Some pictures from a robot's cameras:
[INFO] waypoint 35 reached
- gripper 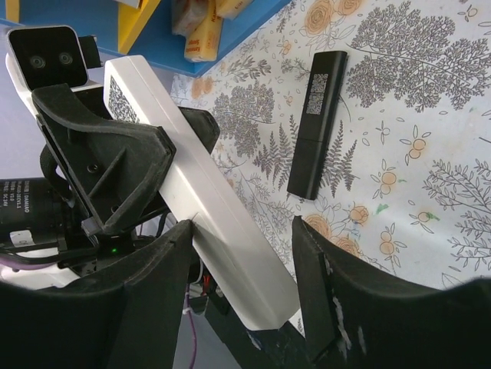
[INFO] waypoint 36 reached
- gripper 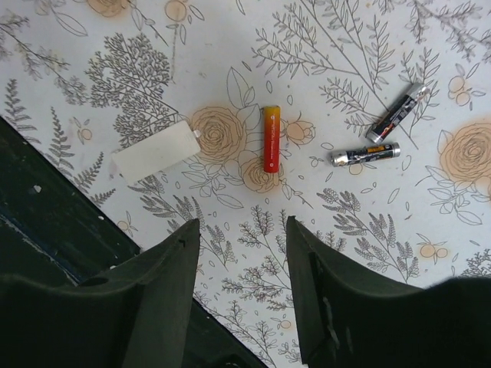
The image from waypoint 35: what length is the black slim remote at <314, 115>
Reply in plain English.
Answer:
I'd say 15.1 centimeters.
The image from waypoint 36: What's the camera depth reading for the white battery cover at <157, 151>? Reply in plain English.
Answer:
Roughly 20.6 centimeters from the viewpoint.
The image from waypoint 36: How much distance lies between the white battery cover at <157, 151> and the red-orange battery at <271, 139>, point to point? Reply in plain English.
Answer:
Roughly 7.8 centimeters in a straight line.
